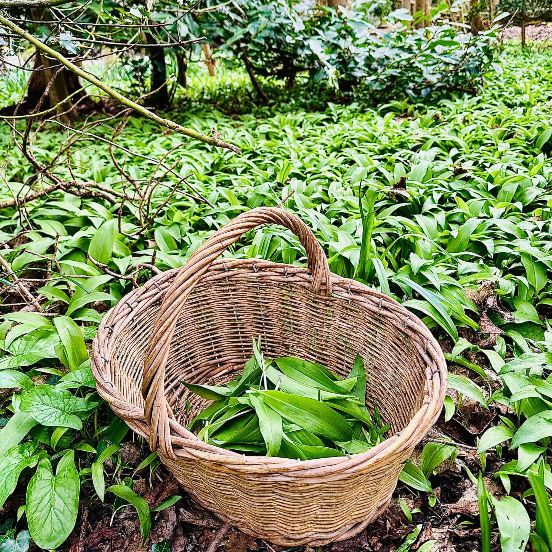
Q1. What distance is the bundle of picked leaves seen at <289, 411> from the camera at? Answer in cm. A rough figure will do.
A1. Approximately 84 cm

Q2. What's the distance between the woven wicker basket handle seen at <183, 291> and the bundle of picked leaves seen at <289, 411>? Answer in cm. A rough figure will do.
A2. Approximately 22 cm

